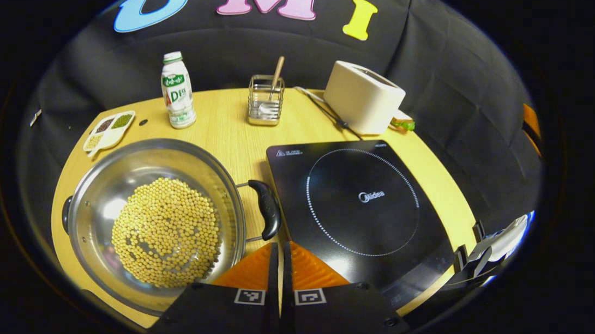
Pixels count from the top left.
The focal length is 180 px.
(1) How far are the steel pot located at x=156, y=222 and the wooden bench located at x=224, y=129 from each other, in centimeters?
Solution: 26.4 cm
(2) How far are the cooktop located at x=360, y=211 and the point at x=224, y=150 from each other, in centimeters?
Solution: 26.6 cm
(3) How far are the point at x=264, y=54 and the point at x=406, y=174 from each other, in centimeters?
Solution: 62.2 cm
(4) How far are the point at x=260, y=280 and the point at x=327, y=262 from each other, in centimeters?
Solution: 11.0 cm
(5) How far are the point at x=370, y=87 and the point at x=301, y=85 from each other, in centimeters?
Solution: 43.4 cm
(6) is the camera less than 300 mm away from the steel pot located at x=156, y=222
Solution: yep
